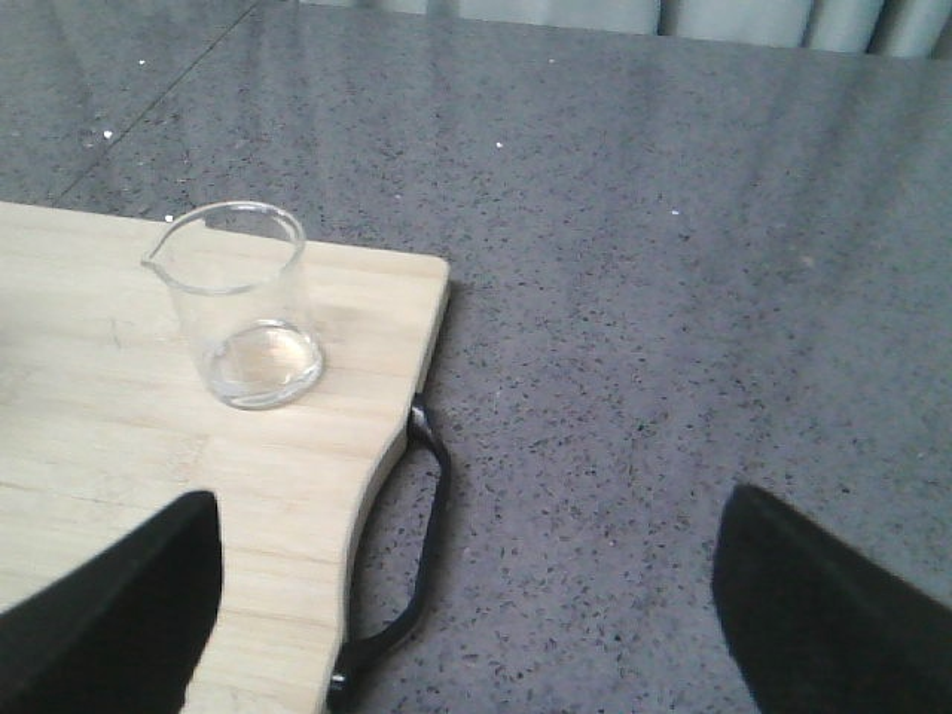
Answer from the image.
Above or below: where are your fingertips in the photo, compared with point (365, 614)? above
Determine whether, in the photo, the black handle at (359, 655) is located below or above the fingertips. below
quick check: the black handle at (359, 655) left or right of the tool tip left
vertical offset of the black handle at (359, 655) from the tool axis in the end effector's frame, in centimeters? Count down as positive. 8.7
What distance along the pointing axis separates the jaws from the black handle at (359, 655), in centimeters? 6.7
